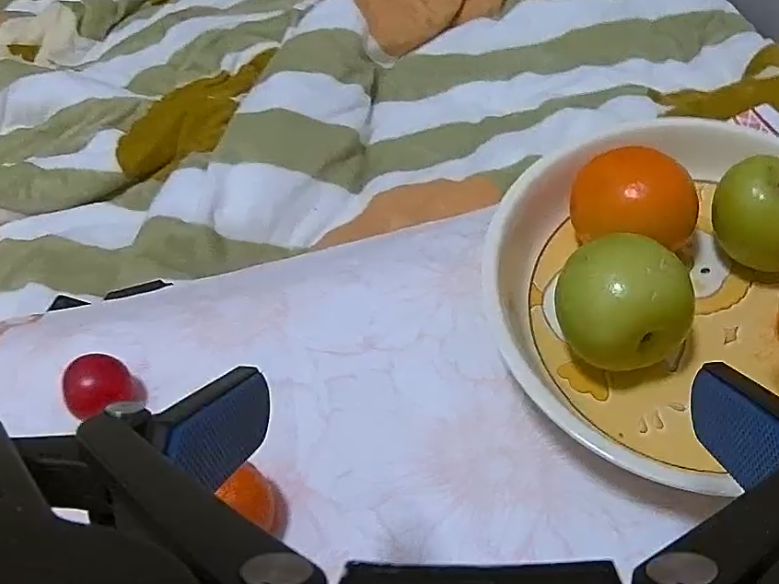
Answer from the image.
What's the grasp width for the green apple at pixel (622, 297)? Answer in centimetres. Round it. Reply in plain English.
roughly 5 centimetres
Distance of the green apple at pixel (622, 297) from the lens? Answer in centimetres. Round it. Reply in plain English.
Looks like 24 centimetres.
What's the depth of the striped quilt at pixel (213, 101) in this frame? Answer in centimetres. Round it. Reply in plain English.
The striped quilt at pixel (213, 101) sits about 68 centimetres away.
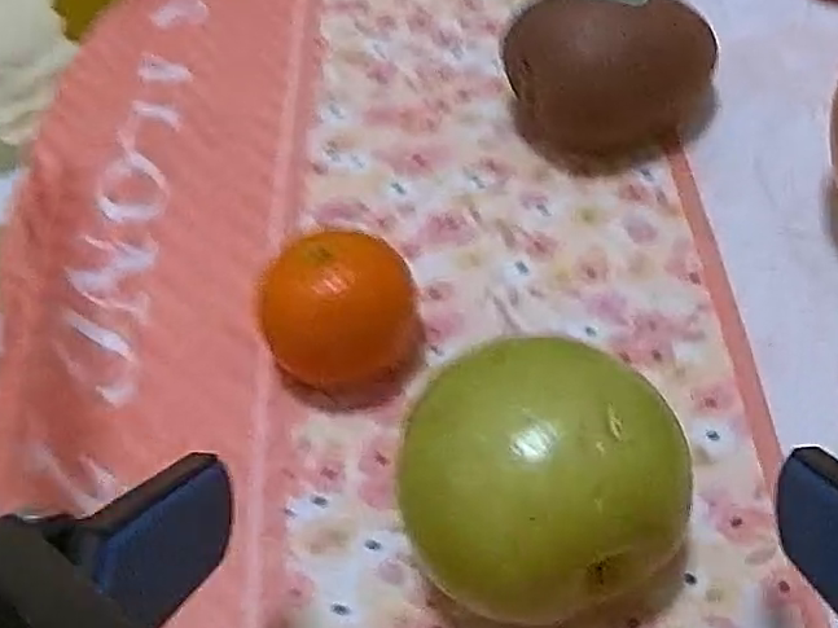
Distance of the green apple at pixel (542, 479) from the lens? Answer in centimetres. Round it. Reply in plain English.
Looks like 16 centimetres.
